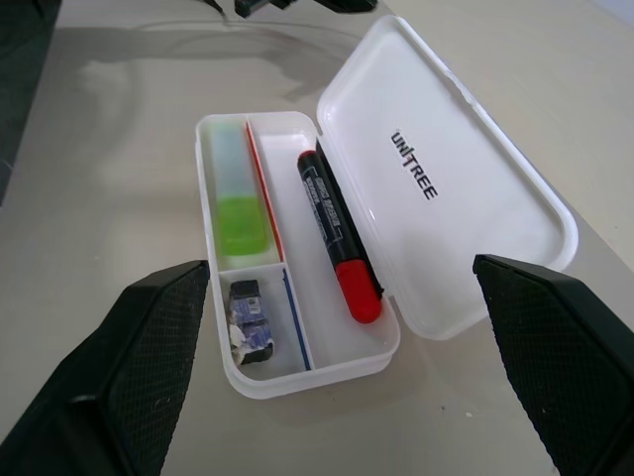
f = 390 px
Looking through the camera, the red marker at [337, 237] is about 0.225 metres away.
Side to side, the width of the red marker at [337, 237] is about 0.019 metres.
